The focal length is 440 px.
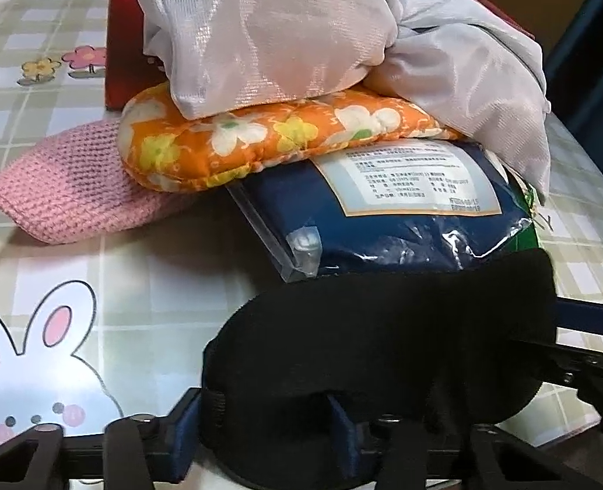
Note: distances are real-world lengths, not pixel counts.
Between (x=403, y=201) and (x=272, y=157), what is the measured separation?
0.059 m

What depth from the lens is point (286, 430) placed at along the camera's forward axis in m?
0.143

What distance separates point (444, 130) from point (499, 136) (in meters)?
0.039

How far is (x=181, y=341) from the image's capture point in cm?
18.0

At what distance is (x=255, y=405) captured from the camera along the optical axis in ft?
0.460

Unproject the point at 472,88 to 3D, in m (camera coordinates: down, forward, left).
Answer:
(-0.085, 0.209, -0.092)

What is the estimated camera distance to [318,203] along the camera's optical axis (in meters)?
0.171

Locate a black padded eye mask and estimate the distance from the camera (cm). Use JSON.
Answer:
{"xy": [377, 345], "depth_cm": 15.5}

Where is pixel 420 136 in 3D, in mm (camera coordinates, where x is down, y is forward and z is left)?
(-57, 213, -62)

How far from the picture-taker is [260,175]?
17.9 centimetres

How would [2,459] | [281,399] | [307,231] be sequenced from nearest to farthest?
[2,459] → [281,399] → [307,231]

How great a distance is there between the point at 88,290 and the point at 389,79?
0.180 meters

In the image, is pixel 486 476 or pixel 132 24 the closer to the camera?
pixel 486 476

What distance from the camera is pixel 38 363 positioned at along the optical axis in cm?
15.1

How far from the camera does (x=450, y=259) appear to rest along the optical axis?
7.16 inches

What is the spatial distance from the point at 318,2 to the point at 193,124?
0.071 meters

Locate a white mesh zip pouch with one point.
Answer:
(272,18)

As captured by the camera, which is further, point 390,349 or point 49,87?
point 49,87

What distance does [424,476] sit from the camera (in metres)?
0.072
